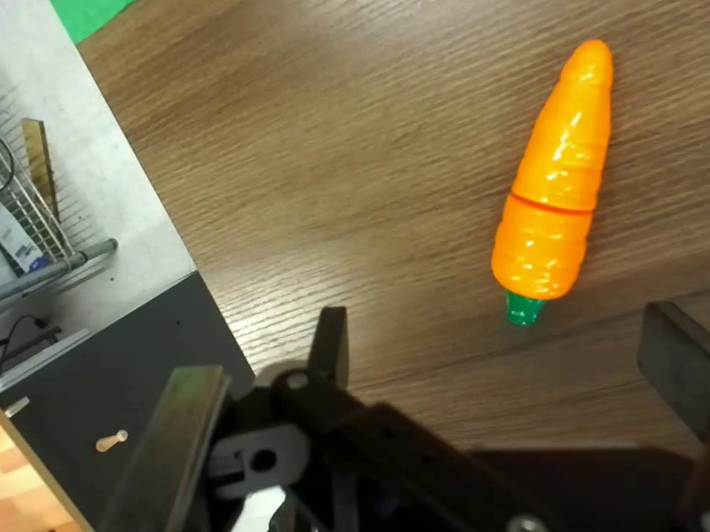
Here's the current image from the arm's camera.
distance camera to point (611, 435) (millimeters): 250
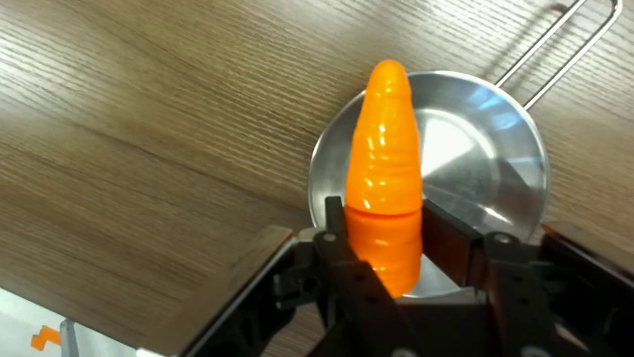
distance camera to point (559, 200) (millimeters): 231
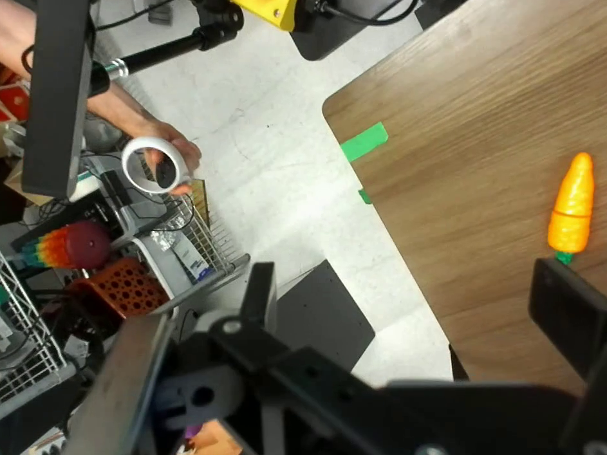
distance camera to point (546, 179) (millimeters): 480
